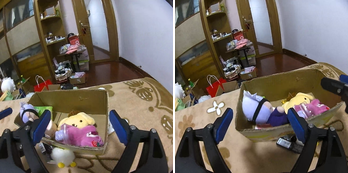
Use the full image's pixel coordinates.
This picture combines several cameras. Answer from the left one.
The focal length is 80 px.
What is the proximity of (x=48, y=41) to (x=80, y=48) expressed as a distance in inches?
19.09

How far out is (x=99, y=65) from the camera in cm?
175.8

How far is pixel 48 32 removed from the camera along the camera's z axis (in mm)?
1007

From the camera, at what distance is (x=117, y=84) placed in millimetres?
371

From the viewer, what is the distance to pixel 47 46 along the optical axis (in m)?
0.994

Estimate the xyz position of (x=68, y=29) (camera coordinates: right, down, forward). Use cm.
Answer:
(-32.9, -114.3, 130.6)

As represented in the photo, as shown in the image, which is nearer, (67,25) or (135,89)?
(135,89)

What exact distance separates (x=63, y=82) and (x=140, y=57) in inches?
53.52

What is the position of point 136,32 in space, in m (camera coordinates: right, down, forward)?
(0.864, -0.920, 0.976)

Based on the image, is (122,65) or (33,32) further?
(122,65)

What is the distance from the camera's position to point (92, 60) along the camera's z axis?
1.804m

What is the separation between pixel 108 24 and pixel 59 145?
1.979 metres

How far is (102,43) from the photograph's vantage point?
1660mm

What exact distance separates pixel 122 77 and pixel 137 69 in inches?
15.90

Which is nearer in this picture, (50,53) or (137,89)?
(137,89)

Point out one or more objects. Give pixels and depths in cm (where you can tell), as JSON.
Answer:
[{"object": "cardboard box", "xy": [75, 99], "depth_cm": 23.3}, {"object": "pink plush", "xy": [84, 135], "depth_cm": 15.9}, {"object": "purple toy", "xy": [60, 133], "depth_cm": 16.2}, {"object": "yellow dog plush", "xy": [78, 119], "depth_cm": 20.3}, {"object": "green tissue pack", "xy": [43, 109]}]

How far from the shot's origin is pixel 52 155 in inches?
4.99

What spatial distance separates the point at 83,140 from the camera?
147mm
